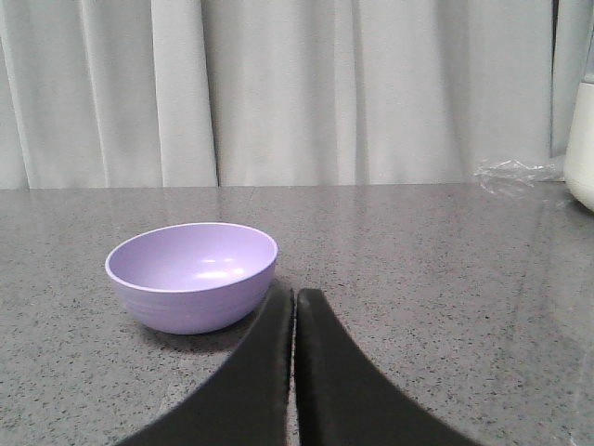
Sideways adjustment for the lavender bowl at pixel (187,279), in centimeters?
Something like 9.4cm to the left.

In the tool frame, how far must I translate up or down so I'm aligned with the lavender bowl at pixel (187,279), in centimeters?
Shift 13.4cm down.

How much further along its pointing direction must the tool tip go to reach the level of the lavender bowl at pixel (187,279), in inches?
Close to 10.3in.

